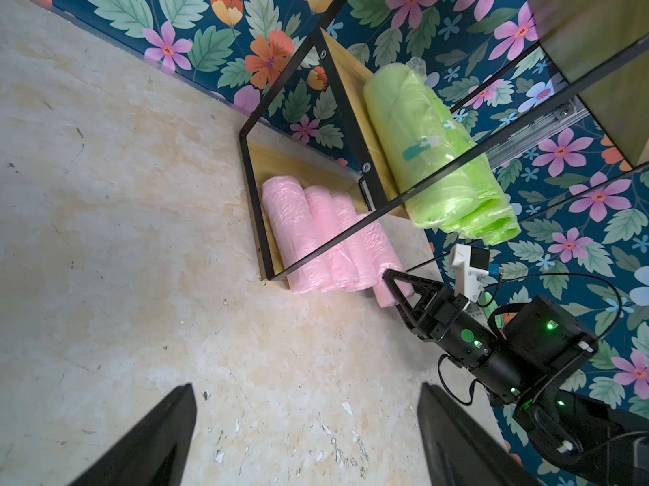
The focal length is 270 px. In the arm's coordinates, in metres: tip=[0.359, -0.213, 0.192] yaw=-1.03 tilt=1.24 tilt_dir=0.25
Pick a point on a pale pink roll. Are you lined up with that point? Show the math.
Pale pink roll: at (286, 206)
Where the gripper would land, going straight down: (155, 437)
Gap right in the picture ~ 0.058 m
Gap up in the picture ~ 0.216 m
Picture right, in the arm's axes = (cos(yaw), sin(yaw)) = (cos(-1.03), sin(-1.03)) = (0.515, -0.857)
Picture up, in the arm's axes = (-sin(yaw), cos(yaw)) = (0.857, 0.515)
Move = gap right * picture right + gap up * picture up = 0.058 * (0.515, -0.857) + 0.216 * (0.857, 0.515) = (0.215, 0.062) m
New position = tip + move = (0.359, -0.213) + (0.215, 0.062) = (0.574, -0.151) m
Length of the move = sqrt(0.215**2 + 0.062**2) = 0.224 m
Lined up (within 0.02 m)? 0.224 >= 0.02, so no
